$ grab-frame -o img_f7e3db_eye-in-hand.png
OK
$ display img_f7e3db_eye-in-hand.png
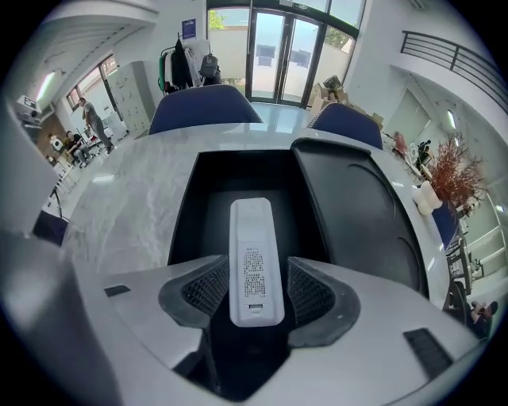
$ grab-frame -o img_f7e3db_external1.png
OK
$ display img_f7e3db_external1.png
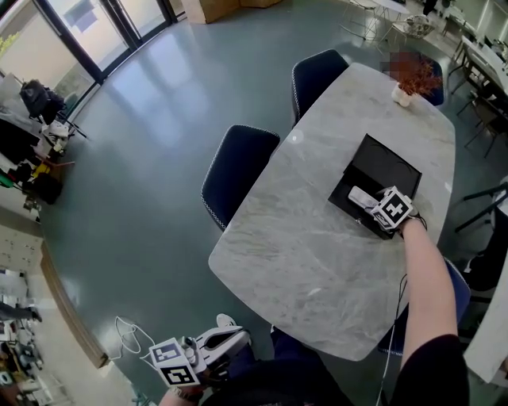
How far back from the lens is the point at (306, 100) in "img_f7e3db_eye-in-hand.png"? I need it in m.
It's roughly 2.617 m from the lens.

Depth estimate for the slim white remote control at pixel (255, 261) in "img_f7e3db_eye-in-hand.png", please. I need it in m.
Roughly 0.102 m.

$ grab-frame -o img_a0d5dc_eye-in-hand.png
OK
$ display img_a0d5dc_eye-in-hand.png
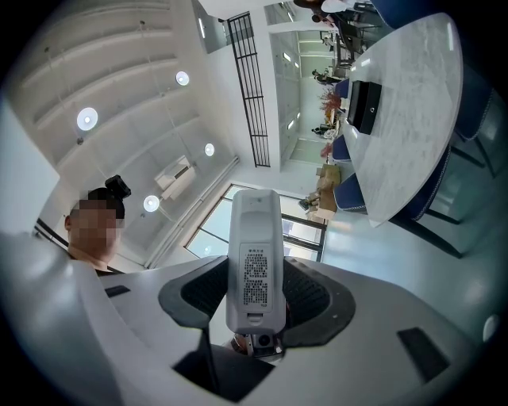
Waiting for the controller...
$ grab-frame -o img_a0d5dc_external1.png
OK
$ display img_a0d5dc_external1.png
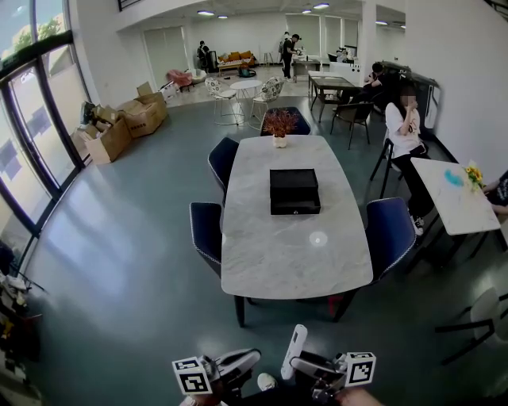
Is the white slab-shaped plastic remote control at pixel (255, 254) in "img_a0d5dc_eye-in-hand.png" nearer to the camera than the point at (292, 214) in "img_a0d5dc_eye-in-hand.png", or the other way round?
That would be the white slab-shaped plastic remote control at pixel (255, 254) in "img_a0d5dc_eye-in-hand.png".

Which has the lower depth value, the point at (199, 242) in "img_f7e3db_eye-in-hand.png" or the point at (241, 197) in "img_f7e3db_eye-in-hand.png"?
Going with the point at (199, 242) in "img_f7e3db_eye-in-hand.png".

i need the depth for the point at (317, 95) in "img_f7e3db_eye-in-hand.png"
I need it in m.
Looks like 2.158 m.

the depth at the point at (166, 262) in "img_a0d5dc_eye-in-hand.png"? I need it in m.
3.430 m.

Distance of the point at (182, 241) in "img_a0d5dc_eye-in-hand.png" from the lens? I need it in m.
Roughly 3.856 m.

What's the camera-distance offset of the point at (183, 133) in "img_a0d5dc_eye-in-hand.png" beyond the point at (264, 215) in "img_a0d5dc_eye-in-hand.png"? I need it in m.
Something like 3.929 m.

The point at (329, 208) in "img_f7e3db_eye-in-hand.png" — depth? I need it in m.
0.096 m or so.

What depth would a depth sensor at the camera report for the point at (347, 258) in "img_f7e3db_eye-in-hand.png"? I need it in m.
Looks like 0.075 m.

